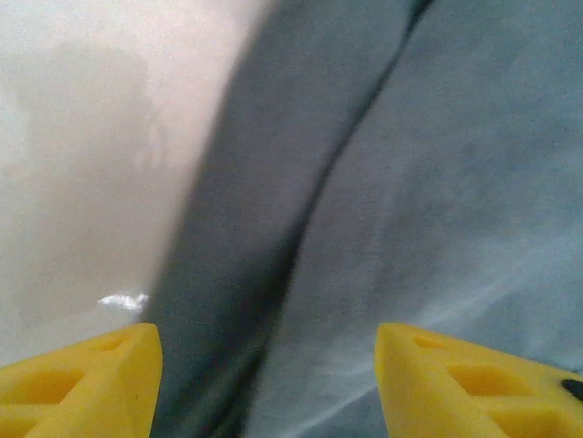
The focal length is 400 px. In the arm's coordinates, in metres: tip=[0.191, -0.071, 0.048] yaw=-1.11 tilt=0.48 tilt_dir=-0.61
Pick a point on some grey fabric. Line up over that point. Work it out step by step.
Grey fabric: at (394, 170)
Where the gripper would land: (223, 287)
Offset right in the image ≈ 0.061 m
Offset up in the image ≈ 0.032 m
Image right, in the arm's axes = (cos(yaw), sin(yaw)) = (cos(-1.11), sin(-1.11)) = (0.445, -0.896)
Image up, in the arm's axes = (-sin(yaw), cos(yaw)) = (0.896, 0.445)
Move = offset right * image right + offset up * image up = 0.061 * (0.445, -0.896) + 0.032 * (0.896, 0.445) = (0.056, -0.040) m
Target = tip + move = (0.191, -0.071) + (0.056, -0.040) = (0.247, -0.111) m
Length of the move = sqrt(0.056^2 + (-0.040)^2) = 0.069 m
Lined up already (within 0.02 m)? 0.069 >= 0.02, so no
